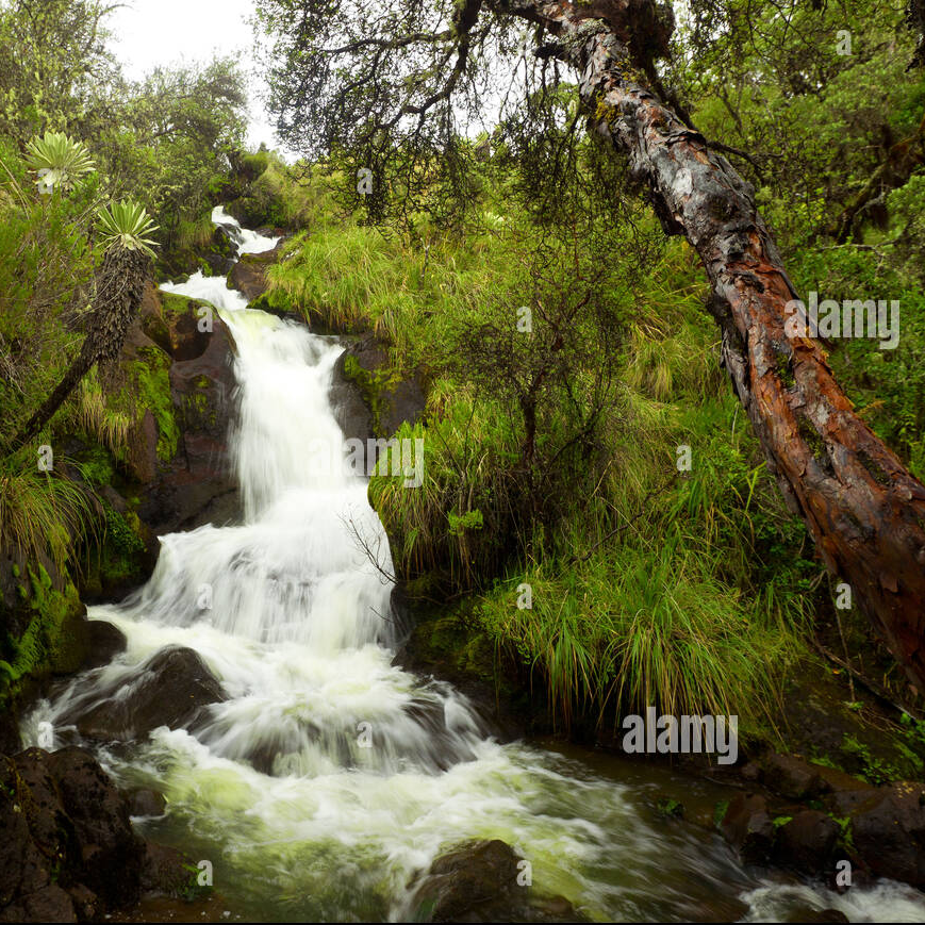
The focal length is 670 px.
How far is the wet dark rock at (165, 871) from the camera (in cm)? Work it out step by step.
Opposite edges: (142, 872), (196, 872)
Physical span ≈ 28.9 cm
Span in pixels = 196 - 142 = 54 px
Distance = focal length × physical span / span in pixels = 670 × 28.9 / 54 = 358.6 cm
